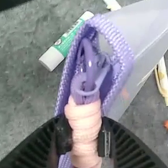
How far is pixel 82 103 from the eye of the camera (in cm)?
10.8

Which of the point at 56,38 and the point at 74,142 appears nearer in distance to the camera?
the point at 74,142

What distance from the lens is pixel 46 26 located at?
30.8 centimetres

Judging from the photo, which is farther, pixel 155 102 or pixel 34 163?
pixel 155 102

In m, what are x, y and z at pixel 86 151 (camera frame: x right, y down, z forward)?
(0.001, 0.029, 0.112)

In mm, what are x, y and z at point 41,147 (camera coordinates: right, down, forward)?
(-16, 25, 102)

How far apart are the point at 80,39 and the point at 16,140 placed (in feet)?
0.681

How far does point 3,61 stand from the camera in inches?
11.65

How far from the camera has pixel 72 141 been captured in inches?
4.45

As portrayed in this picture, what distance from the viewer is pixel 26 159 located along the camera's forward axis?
94mm

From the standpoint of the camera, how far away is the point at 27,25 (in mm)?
304

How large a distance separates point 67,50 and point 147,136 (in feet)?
0.470

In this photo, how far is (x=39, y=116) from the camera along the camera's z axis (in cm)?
29.8

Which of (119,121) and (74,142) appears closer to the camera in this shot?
(74,142)

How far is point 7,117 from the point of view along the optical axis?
292mm

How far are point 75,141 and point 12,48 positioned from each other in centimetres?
21.1
